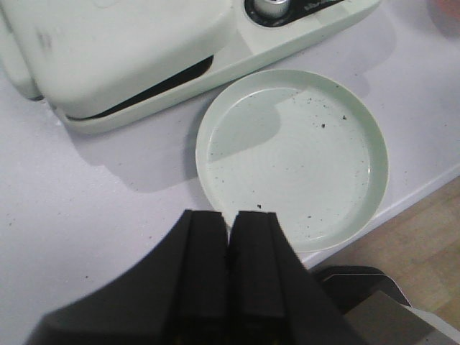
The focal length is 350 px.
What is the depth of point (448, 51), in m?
0.41
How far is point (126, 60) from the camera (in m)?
0.26
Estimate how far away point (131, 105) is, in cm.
30.2
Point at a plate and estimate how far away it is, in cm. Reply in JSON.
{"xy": [291, 146], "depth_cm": 36.4}
